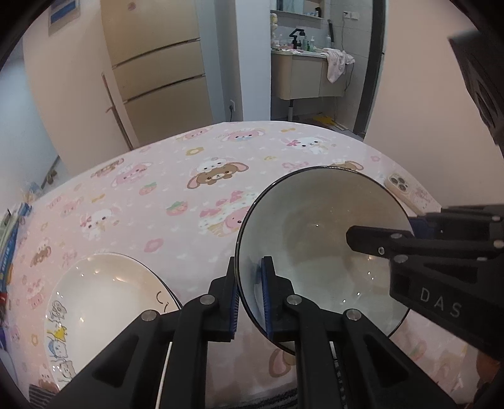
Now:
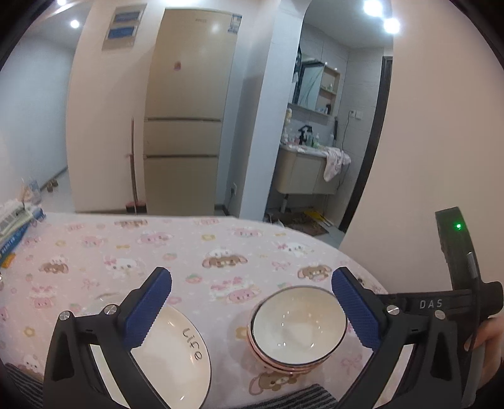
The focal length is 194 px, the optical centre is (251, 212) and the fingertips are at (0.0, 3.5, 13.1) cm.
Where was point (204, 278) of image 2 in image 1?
[191, 204]
